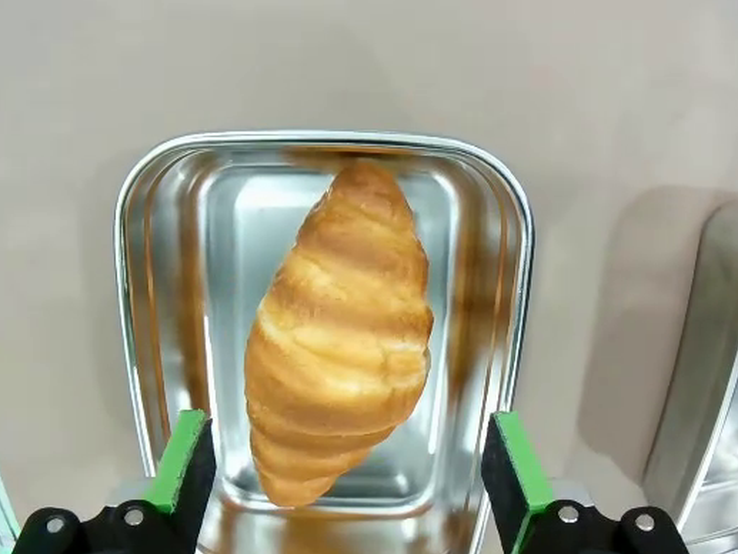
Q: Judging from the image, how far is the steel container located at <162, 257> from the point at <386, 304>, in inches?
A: Approximately 3.2 inches.
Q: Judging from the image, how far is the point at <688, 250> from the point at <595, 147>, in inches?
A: Approximately 2.7 inches.
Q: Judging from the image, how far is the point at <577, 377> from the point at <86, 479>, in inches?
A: Approximately 10.2 inches.
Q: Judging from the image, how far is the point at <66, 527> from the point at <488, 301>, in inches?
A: Approximately 5.8 inches.
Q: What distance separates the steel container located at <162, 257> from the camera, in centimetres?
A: Approximately 17.2 centimetres.
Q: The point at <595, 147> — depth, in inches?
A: Roughly 7.7 inches.
